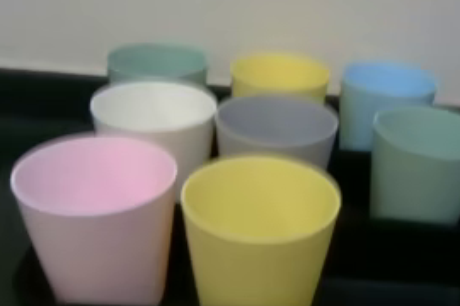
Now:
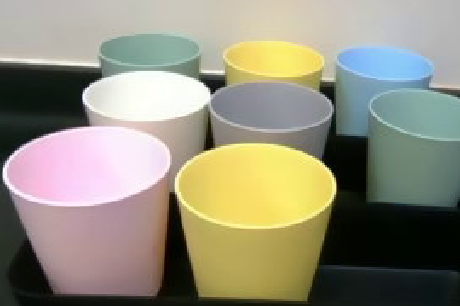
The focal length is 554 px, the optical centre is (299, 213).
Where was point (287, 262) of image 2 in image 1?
[290, 276]
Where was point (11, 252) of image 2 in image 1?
[15, 259]
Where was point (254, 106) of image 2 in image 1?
[260, 119]
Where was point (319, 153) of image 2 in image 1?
[323, 168]
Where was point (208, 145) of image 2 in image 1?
[213, 156]
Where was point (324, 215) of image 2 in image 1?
[328, 230]
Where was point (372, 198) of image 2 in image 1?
[374, 213]
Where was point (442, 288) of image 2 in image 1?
[442, 303]
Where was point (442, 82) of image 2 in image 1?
[445, 98]
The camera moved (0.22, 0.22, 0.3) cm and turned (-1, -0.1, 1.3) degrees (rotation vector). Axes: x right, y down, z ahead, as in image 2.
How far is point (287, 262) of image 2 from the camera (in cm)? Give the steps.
Same point in image 1: (290, 276)
Lens distortion: small
Without the rotation = (290, 276) rotated by (1, 0.1, -1.3) degrees = (292, 266)
Parallax in x = 292 - 287 = 5 px, too small to triangulate
Depth ~ 26.5 cm
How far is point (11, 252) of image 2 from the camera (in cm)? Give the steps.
Same point in image 1: (15, 259)
Lens distortion: small
Without the rotation = (15, 259) rotated by (1, 0.1, -1.3) degrees = (18, 256)
Parallax in x = 18 - 11 = 7 px, too small to triangulate
Depth ~ 35.4 cm
